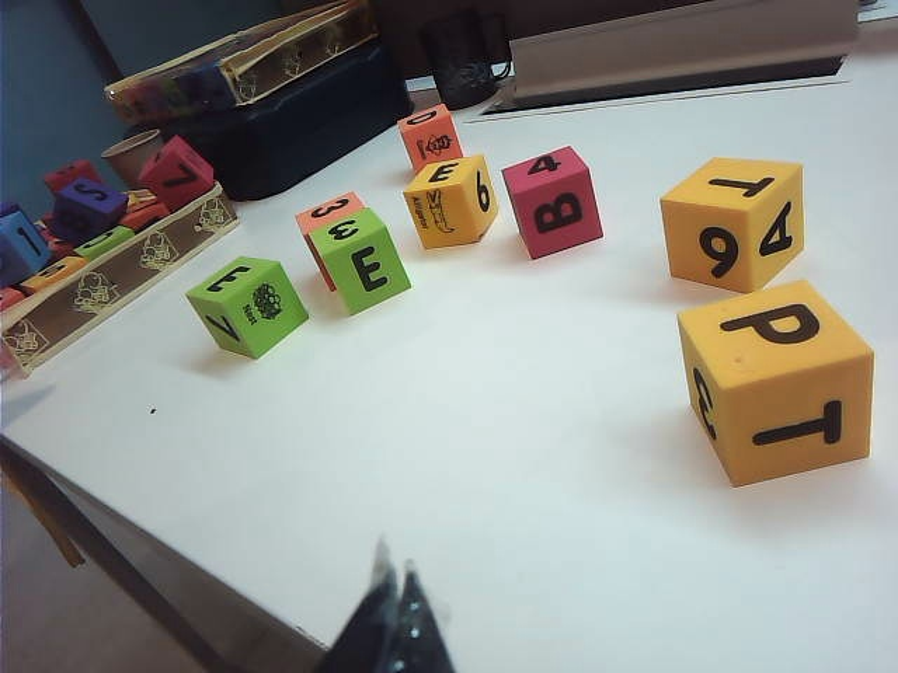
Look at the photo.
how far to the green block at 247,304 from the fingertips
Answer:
~366 millimeters
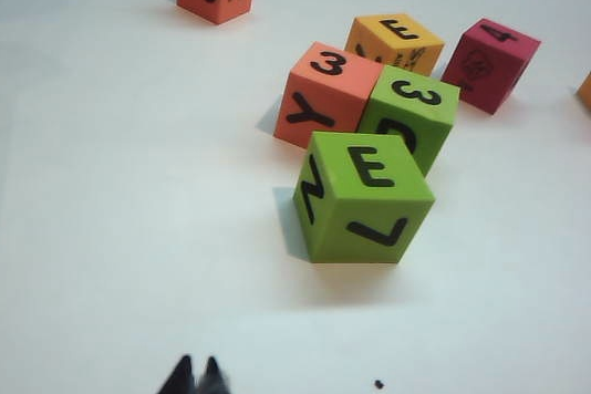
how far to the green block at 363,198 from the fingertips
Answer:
~157 millimeters
